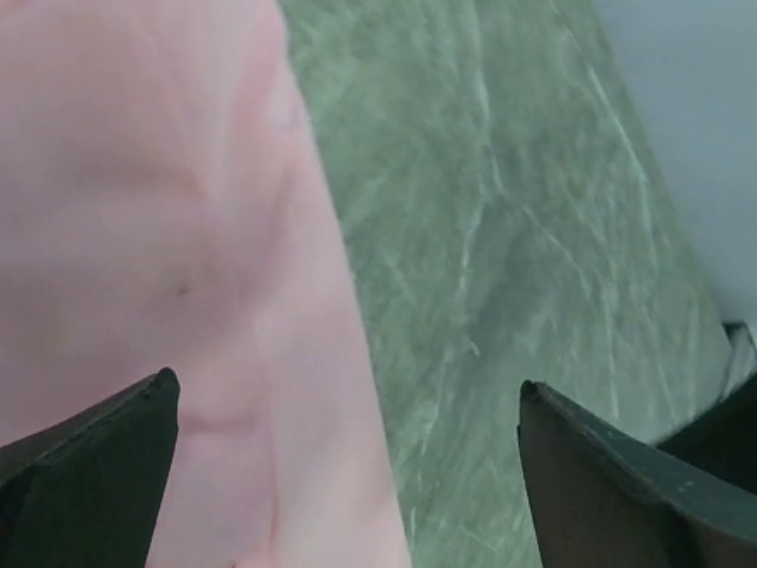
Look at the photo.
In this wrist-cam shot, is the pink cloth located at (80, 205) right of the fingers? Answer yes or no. no
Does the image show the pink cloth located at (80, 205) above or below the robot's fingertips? above
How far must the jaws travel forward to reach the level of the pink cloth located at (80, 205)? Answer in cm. 6.6 centimeters
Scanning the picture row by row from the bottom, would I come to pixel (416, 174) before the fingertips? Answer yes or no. no
